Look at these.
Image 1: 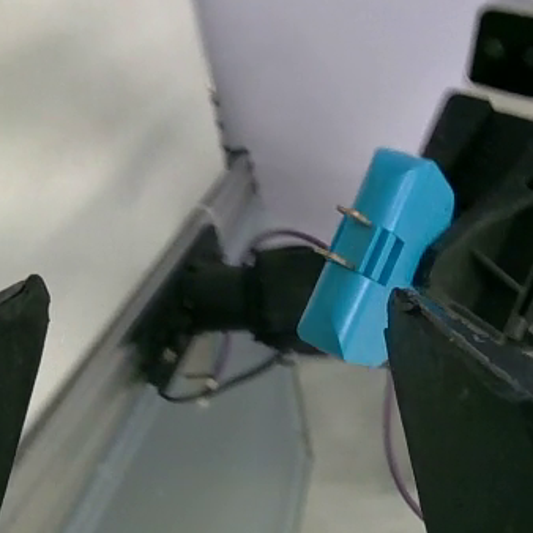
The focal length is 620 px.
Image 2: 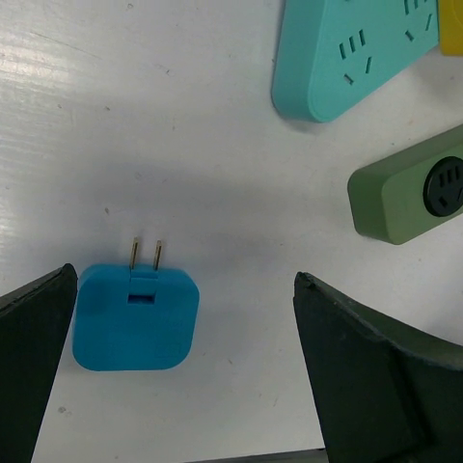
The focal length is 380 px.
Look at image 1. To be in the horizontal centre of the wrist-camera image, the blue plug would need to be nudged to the left.
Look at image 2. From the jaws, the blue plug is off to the left as seen in the photo.
